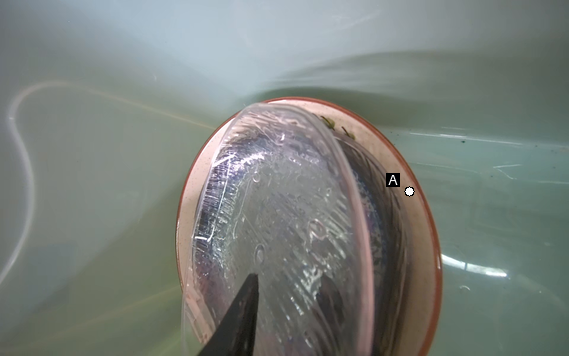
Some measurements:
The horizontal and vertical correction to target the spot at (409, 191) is 0.061 m to the right and 0.035 m up.
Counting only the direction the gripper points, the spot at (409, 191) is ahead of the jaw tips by 0.020 m.
